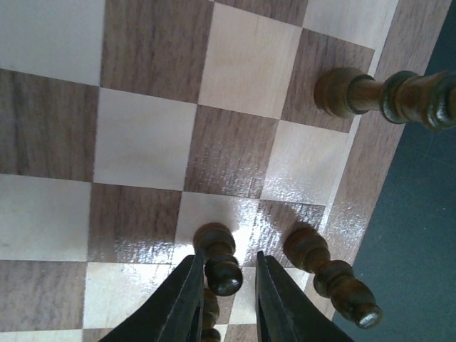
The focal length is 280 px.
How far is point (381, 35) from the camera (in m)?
0.098
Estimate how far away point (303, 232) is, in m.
0.115
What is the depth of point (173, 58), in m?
0.085
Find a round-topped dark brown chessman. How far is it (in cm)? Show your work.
Location: (336, 283)
Edge pixels: (290, 234), (378, 324)
Apparent size = √((378 - 290)² + (324 - 234)²) = 126 px
Real size ≈ 4.3 cm
Depth = focal length · real size / apparent size = 280 · 4.3 / 126 = 9.6 cm
